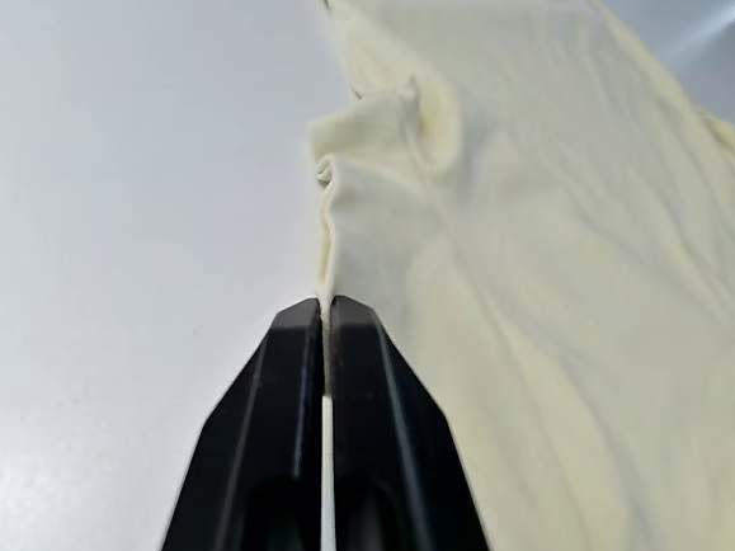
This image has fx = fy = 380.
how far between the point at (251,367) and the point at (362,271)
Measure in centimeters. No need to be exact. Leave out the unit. 7
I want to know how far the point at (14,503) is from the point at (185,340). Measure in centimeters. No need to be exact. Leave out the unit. 5
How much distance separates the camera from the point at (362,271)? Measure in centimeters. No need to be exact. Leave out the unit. 13
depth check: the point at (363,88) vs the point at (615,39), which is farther point at (615,39)
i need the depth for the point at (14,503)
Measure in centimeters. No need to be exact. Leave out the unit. 9
